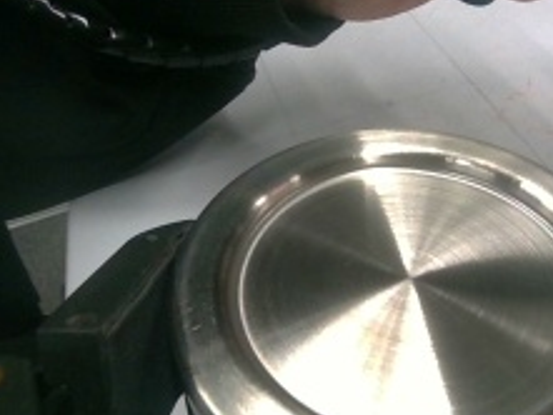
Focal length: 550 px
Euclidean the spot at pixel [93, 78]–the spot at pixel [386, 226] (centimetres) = 16.7
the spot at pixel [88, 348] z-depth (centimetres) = 6.5
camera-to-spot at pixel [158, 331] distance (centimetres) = 7.8
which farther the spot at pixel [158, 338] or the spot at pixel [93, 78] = spot at pixel [93, 78]
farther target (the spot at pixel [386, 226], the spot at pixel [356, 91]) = spot at pixel [356, 91]
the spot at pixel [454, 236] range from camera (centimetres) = 7.8
